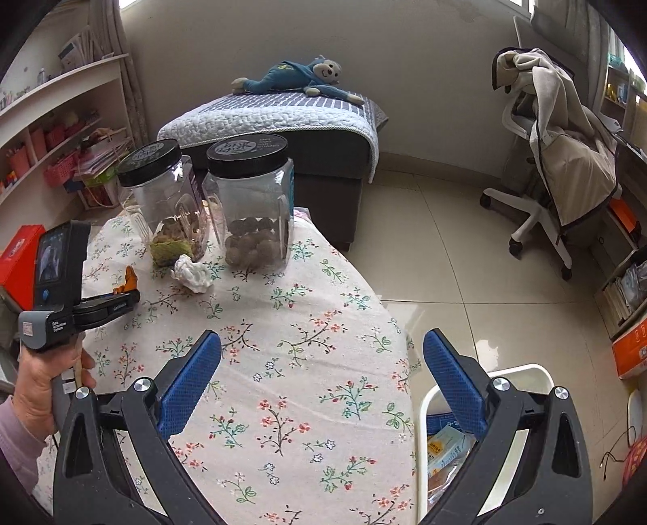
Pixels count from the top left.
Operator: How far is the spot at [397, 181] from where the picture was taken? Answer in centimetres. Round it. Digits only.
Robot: 106
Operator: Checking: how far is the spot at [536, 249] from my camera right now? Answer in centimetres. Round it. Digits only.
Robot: 81
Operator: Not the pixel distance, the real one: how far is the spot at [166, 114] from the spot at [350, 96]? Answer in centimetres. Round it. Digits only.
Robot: 100
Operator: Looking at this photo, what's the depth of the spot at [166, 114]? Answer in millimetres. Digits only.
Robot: 923
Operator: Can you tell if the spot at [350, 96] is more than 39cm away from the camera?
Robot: Yes.
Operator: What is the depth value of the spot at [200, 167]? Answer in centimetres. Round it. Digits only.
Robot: 55
